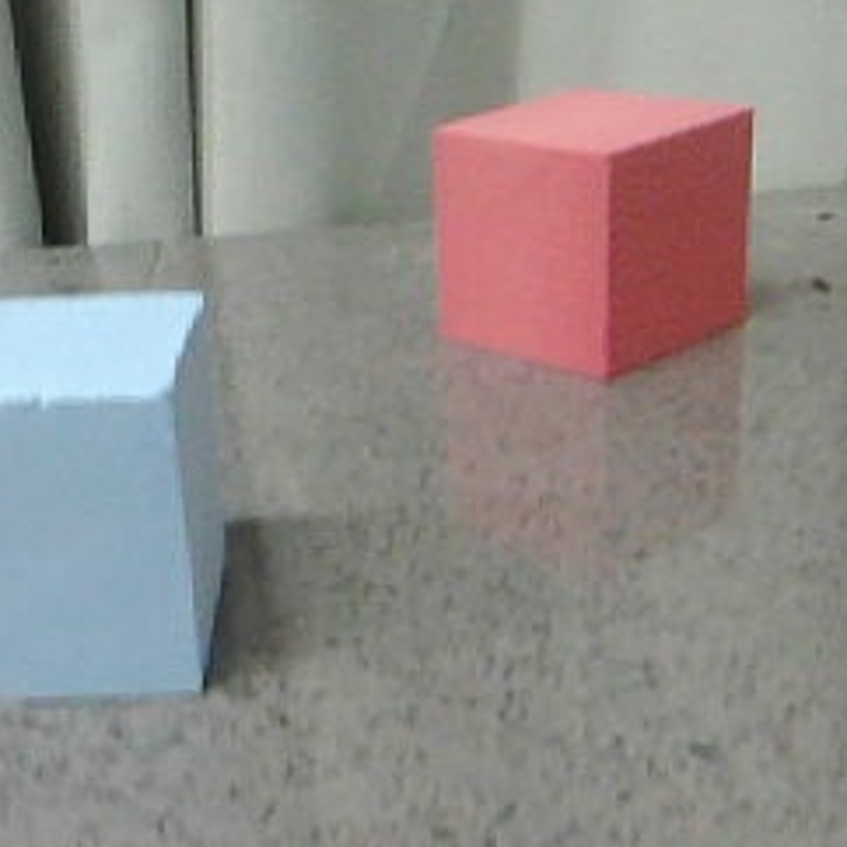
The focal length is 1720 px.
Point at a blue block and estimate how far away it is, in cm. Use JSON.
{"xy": [36, 435], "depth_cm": 30.6}
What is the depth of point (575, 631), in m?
0.34
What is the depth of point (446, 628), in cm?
34.4
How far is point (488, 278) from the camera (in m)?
0.47
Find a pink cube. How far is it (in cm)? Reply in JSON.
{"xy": [586, 208], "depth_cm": 43.7}
